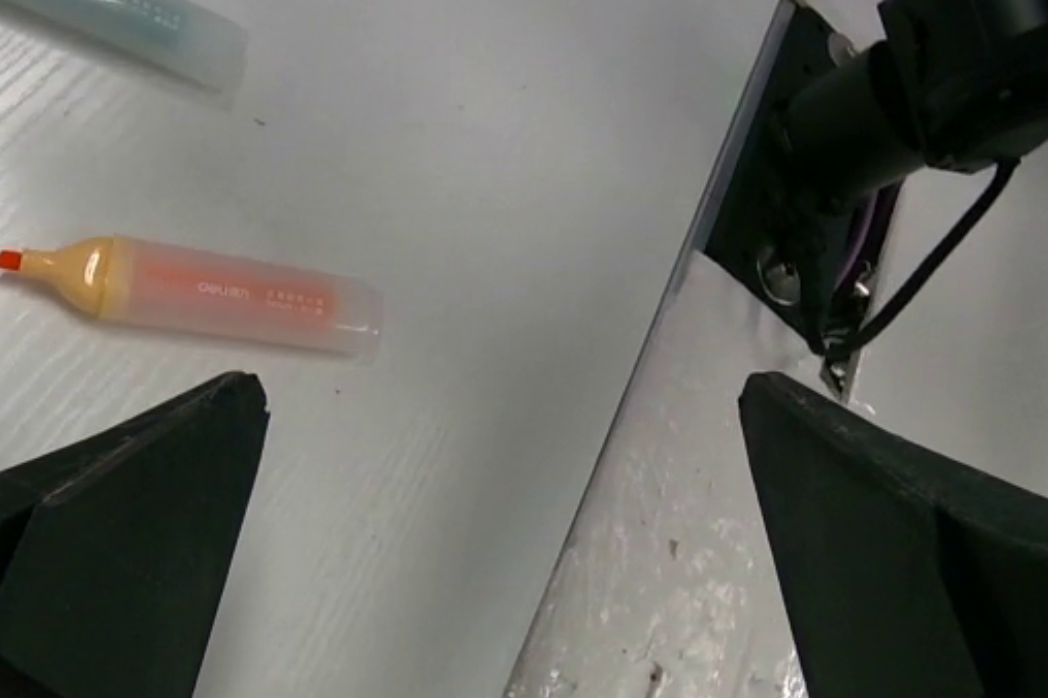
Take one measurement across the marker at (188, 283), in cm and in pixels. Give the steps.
Real size ~ 2.3 cm
Opposite edges: (181, 330), (194, 251)
Size in the image = sqrt((194 - 181)**2 + (330 - 251)**2) = 80 px
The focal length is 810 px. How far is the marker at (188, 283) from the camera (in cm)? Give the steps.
Depth = focal length * real size / size in the image = 810 * 2.3 / 80 = 23.3 cm
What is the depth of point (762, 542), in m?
0.323
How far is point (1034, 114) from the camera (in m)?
0.294
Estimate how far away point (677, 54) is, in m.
0.393
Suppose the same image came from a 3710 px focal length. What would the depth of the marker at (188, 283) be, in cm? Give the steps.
Depth = focal length * real size / size in the image = 3710 * 2.3 / 80 = 106.7 cm
